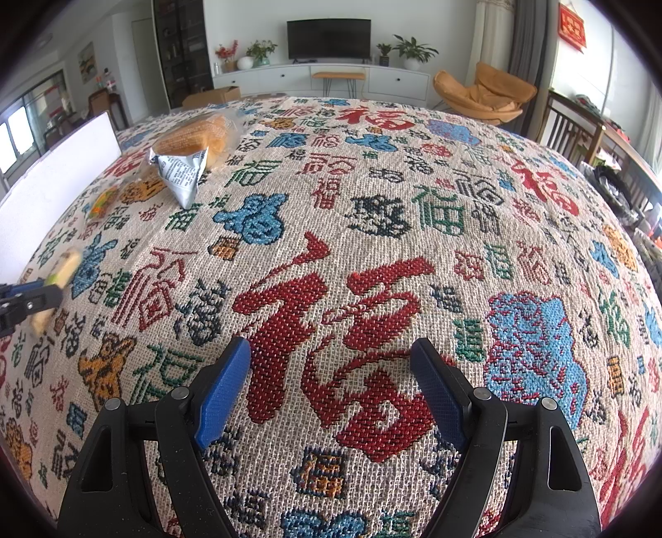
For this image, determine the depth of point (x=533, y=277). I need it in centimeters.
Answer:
14.4 cm.
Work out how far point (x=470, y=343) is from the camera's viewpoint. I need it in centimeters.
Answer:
11.8 cm.
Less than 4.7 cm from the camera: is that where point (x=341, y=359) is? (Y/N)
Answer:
N.
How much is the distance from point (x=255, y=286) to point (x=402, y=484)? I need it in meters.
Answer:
0.128 m.
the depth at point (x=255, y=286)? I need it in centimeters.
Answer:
14.3 cm.
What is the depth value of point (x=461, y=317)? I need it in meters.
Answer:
0.128 m.
